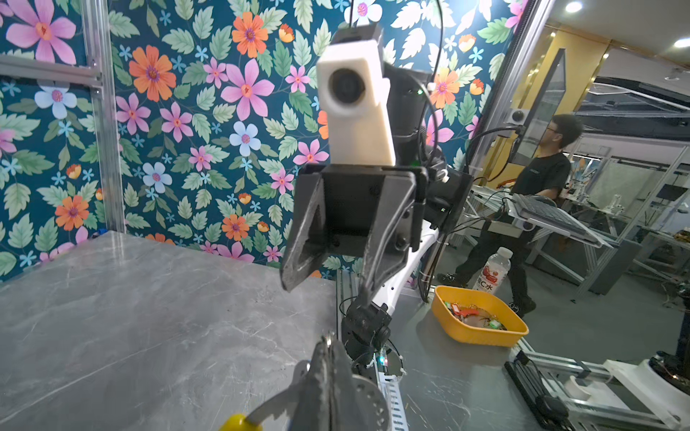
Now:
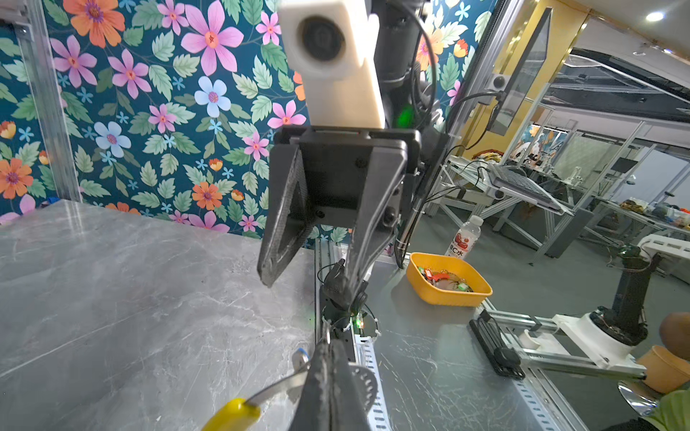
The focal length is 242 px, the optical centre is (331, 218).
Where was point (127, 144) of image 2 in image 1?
[169, 181]
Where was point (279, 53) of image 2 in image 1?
[305, 99]
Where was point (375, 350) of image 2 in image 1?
[401, 390]
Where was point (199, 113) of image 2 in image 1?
[232, 153]
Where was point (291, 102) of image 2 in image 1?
[315, 141]
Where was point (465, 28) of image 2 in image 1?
[479, 69]
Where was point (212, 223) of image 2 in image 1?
[239, 253]
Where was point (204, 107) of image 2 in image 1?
[237, 147]
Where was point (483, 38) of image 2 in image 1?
[499, 77]
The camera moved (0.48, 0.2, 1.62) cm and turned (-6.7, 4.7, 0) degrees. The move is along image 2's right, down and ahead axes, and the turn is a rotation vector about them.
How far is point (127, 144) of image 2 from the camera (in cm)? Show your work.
In image 1: (169, 181)
Lens distortion: small
Corrected for the turn = (169, 181) rotated by (6.7, -4.7, 0) degrees = (134, 148)
Shift in x = 134 - 127 = 7 px, too small to triangulate
Depth: about 66.3 cm
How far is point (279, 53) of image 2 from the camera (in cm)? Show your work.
In image 1: (305, 99)
Lens distortion: small, but non-square pixels can throw off triangulation
Depth: about 58.8 cm
